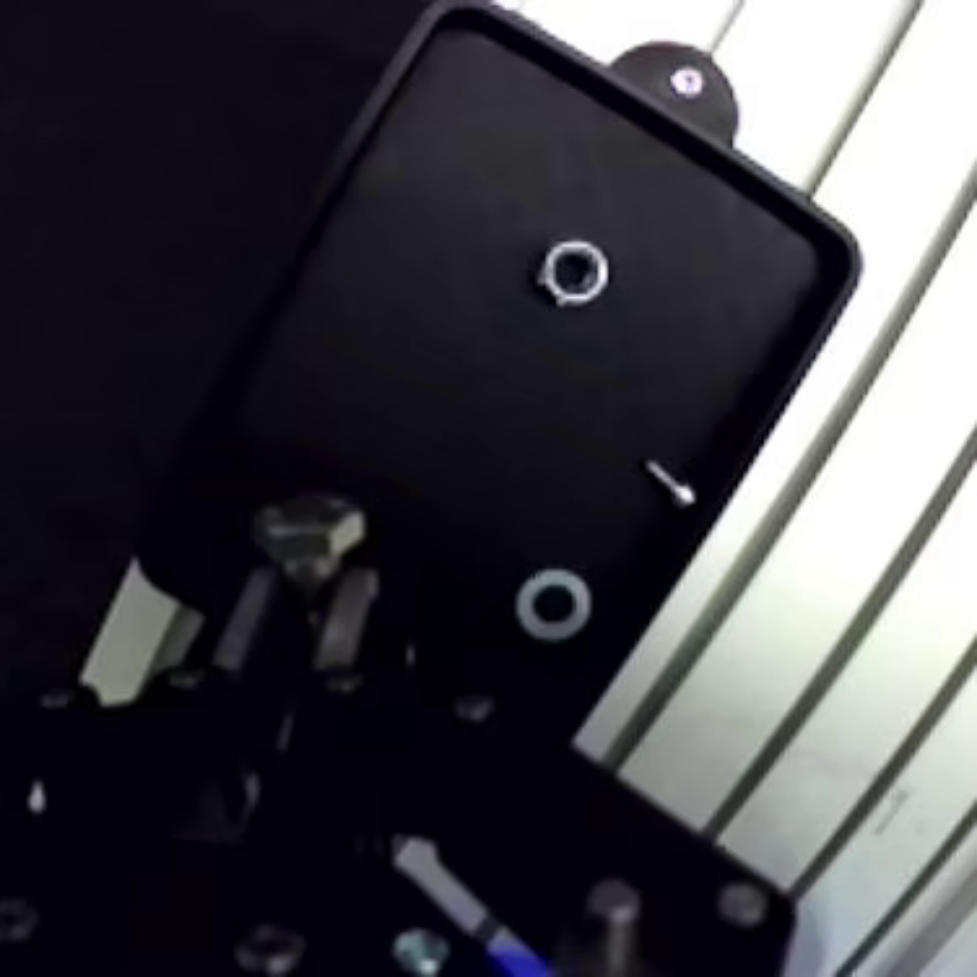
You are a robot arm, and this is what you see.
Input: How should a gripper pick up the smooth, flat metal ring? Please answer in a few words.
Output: Grip its outer edges gently
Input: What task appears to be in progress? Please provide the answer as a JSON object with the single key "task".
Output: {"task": "picking up small metal hardware from a black tray"}
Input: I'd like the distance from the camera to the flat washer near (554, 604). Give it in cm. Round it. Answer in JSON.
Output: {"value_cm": 31}
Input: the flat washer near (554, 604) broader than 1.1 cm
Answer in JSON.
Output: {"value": true}
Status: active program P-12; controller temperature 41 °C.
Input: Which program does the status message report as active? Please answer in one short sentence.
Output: The active program is P-12.
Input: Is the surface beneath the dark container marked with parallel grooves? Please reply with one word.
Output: Yes
